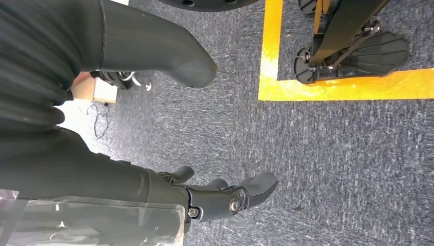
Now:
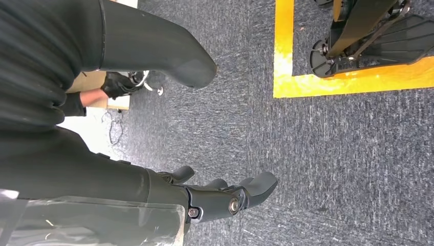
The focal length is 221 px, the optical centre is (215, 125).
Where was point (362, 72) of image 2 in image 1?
[341, 80]
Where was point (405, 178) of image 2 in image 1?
[372, 182]
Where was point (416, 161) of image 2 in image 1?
[383, 166]
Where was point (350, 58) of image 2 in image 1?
[330, 67]
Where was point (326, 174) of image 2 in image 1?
[303, 175]
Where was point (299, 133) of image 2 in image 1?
[281, 135]
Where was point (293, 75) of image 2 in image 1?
[278, 79]
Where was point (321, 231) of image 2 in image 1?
[295, 229]
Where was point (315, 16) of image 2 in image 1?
[301, 24]
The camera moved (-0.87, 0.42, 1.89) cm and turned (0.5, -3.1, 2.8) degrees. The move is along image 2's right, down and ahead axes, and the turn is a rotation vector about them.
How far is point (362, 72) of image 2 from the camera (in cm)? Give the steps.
Same point in image 1: (341, 80)
Lens distortion: small
With the camera's turn undone = (341, 80) rotated by (-0.5, 3.1, -2.8) degrees = (355, 74)
Shift in x = 355 - 362 = -7 px, too small to triangulate
Estimated depth ≈ 56.6 cm
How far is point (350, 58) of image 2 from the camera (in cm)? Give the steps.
Same point in image 1: (330, 67)
Lens distortion: small
With the camera's turn undone = (330, 67) rotated by (-0.5, 3.1, -2.8) degrees = (342, 61)
Shift in x = 342 - 350 = -8 px, too small to triangulate
Estimated depth ≈ 52.3 cm
